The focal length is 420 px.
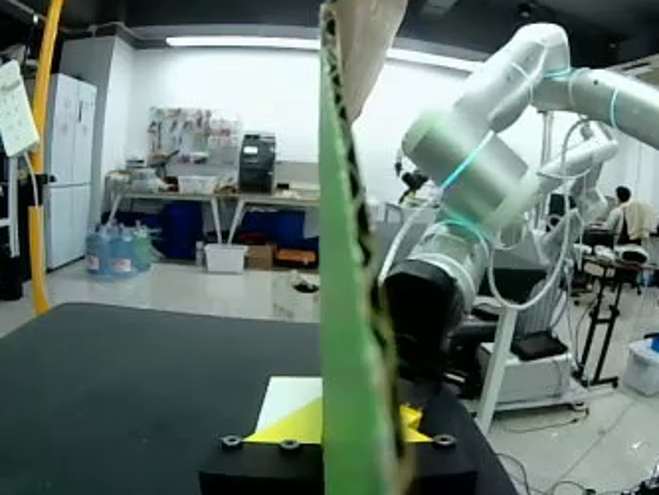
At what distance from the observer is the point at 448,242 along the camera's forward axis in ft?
1.600

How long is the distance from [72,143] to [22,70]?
3.314 ft

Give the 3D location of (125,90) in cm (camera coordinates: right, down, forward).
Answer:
(-255.1, -196.0, 451.7)

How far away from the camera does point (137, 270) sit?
12.083 feet

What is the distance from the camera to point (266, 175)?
4.463 metres

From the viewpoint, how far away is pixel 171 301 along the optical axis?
3045 mm

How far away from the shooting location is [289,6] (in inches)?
165.92

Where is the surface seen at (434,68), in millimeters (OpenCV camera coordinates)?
(1284, -2216, 4716)

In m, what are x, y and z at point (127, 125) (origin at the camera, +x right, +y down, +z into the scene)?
(-2.557, -1.536, 4.697)

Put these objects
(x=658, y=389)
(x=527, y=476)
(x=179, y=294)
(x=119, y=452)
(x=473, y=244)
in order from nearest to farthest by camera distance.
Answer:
(x=119, y=452) → (x=473, y=244) → (x=527, y=476) → (x=658, y=389) → (x=179, y=294)

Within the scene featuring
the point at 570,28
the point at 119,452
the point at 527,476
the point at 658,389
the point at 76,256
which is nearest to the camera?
the point at 119,452

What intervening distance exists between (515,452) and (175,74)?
5.177 meters

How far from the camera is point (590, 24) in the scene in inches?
156.09

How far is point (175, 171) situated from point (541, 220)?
4169 millimetres

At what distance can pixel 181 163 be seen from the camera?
4.774m

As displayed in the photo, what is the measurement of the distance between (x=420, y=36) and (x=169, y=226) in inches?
139.99

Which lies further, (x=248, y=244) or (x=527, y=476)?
(x=248, y=244)

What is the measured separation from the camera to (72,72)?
4.046 metres

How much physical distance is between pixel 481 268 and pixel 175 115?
4987 millimetres

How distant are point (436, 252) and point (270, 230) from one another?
4.129m

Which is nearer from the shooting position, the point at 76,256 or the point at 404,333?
the point at 404,333

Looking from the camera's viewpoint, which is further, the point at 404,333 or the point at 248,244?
the point at 248,244

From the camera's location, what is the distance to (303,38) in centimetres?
450.0
